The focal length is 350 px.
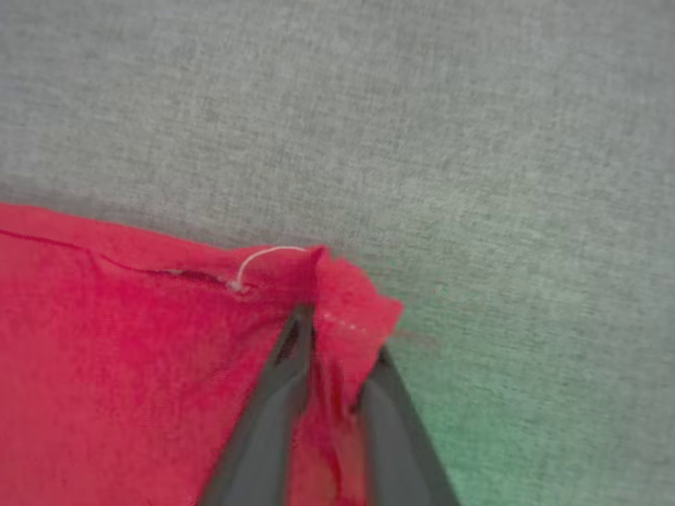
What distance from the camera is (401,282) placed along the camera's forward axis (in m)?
0.10

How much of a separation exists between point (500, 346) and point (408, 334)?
0.03m

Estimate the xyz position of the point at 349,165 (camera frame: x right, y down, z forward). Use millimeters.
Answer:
(4, -25, 98)

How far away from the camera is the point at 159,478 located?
0.09 m

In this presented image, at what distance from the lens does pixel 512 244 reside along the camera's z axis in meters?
0.10

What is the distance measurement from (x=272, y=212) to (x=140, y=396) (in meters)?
0.06

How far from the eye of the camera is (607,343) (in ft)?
0.33

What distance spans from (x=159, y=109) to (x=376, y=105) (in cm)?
6.2

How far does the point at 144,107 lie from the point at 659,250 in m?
0.15

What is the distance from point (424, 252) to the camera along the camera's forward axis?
9.8cm

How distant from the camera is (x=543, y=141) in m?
0.10

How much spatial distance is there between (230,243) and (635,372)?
0.396 ft

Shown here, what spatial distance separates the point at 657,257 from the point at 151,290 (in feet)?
0.47

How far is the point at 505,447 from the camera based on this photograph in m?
0.10

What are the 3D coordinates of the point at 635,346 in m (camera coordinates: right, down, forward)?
(0.085, 0.027, 0.100)

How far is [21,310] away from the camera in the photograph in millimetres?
88

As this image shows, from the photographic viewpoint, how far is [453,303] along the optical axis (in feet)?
0.32

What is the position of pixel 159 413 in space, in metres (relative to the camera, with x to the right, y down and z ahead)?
(-0.047, 0.042, 0.089)
